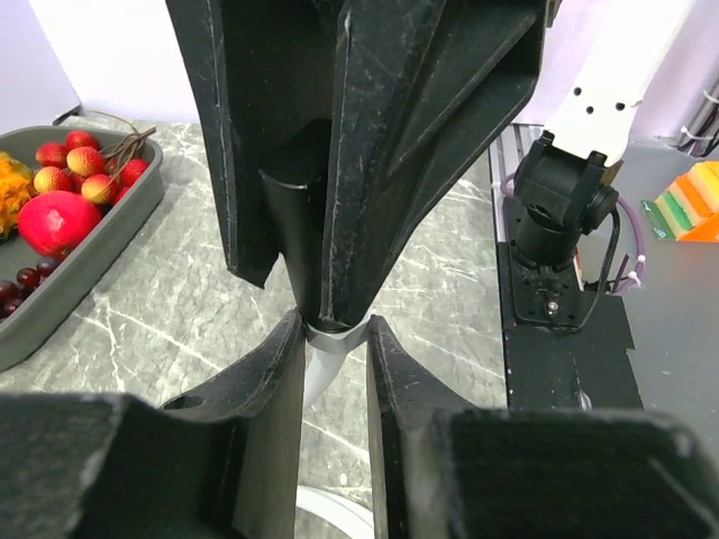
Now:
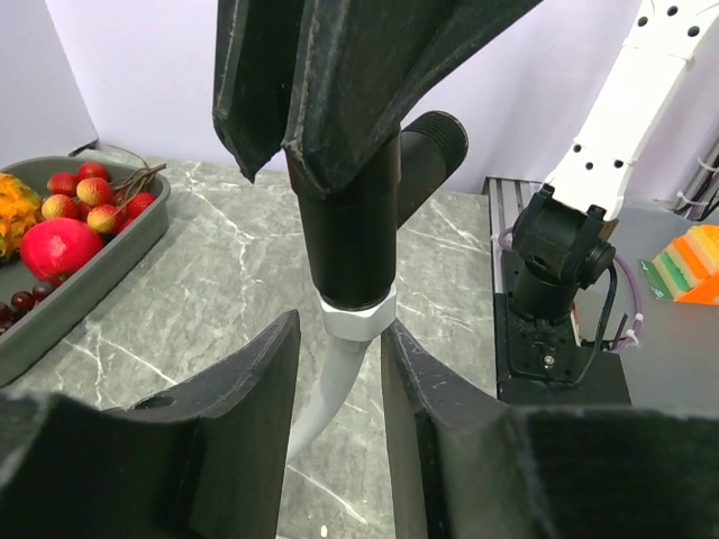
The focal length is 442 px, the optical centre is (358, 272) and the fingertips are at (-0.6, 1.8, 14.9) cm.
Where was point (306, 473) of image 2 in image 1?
[322, 427]
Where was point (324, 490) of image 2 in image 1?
[340, 441]
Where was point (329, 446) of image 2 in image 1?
[343, 400]
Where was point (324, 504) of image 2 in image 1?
[341, 455]
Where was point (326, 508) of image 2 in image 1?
[343, 458]
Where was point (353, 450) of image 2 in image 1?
[365, 403]
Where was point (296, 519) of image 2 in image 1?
[316, 469]
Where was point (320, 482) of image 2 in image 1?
[337, 434]
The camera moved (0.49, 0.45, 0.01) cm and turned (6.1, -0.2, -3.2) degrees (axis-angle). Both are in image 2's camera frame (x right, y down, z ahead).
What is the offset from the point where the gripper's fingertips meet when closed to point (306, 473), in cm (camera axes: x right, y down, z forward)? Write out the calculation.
Same point in image 1: (322, 427)
Lens distortion: small
With the camera's turn undone = (322, 427) rotated by (-6.1, 0.2, 3.2) degrees = (312, 480)
Shift in y = 480 - 473 = 7 px, too small to triangulate
Depth ≈ 36.3 cm
Right of the camera ≈ -4.3 cm
Down from the camera ≈ 16.7 cm
Offset = (right, down, depth) - fingertips = (-4.3, 16.7, 36.3) - (-0.6, 1.8, 14.9) = (-3.7, 14.9, 21.4) cm
If I closed now, would that point be between the fingertips? no
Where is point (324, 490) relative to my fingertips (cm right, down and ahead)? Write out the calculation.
Same point in image 1: (340, 441)
Lens distortion: small
With the camera's turn undone = (340, 441) rotated by (-6.1, 0.2, 3.2) degrees = (329, 496)
Shift in y = 496 - 490 = 6 px, too small to triangulate
Depth ≈ 35.3 cm
Right of the camera ≈ -2.7 cm
Down from the camera ≈ 17.6 cm
Offset = (right, down, depth) - fingertips = (-2.7, 17.6, 35.3) - (-0.6, 1.8, 14.9) = (-2.1, 15.8, 20.4) cm
If I closed now, would that point be between the fingertips? no
